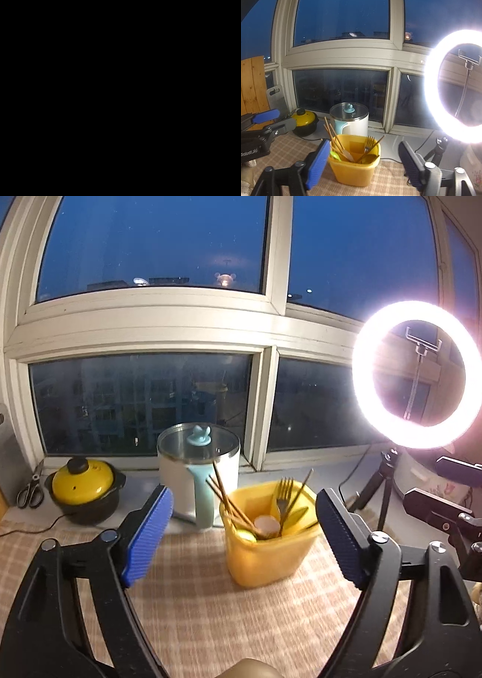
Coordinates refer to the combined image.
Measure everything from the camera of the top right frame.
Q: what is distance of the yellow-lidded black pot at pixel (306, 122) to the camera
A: It's 19.9 in away.
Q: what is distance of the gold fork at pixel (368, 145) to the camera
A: It's 13.1 in away.
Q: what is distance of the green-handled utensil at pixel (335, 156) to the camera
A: It's 10.8 in away.
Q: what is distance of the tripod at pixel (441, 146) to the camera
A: It's 9.1 in away.
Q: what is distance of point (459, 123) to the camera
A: It's 7.4 in away.
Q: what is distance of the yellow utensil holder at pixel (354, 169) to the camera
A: It's 9.5 in away.
